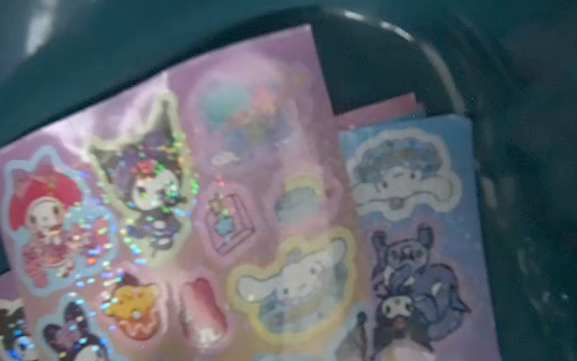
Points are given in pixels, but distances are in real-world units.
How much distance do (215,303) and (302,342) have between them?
2.2 centimetres

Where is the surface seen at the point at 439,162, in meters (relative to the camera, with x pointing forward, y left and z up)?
(0.102, -0.033, 0.003)

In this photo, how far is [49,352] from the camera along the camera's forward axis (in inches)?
4.17

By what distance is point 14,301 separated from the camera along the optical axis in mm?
110

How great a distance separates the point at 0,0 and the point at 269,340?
0.261 ft

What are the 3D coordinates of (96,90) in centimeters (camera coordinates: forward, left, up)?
(10.4, 4.3, 1.8)

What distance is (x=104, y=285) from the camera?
0.104 meters

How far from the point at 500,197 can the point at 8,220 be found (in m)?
0.112

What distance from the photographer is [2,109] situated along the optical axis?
0.100 metres

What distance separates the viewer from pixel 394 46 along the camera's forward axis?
0.102m

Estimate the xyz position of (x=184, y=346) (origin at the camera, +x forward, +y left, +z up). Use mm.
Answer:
(102, 24, -36)

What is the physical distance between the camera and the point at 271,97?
4.03 inches

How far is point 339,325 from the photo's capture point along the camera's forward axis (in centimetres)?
10.2

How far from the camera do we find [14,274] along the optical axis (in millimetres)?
106

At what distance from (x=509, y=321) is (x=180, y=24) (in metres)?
0.093

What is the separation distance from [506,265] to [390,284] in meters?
0.025

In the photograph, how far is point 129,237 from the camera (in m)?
0.104

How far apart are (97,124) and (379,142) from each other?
6.3cm
